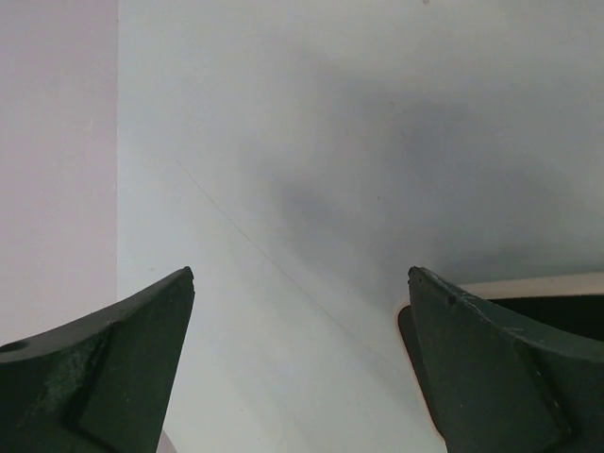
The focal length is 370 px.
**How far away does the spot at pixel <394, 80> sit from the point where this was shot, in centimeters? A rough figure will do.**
Maybe 14 cm.

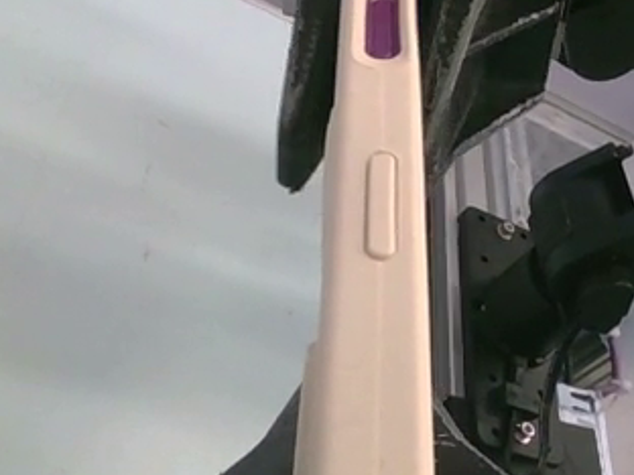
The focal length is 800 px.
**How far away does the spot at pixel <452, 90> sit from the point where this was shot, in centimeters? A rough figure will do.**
Maybe 16 cm.

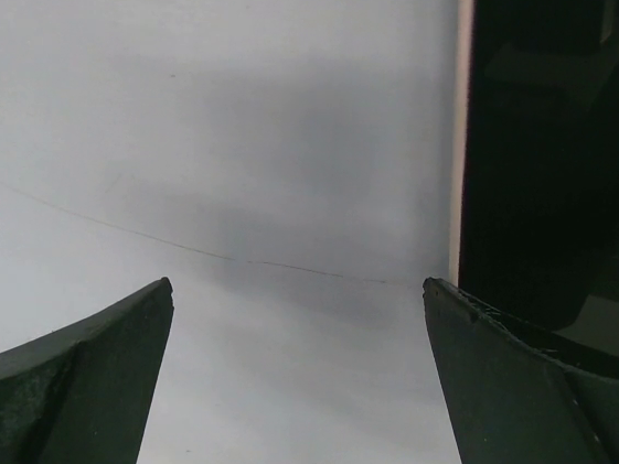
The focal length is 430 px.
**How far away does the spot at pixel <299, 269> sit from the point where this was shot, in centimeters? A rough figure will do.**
Maybe 18 cm.

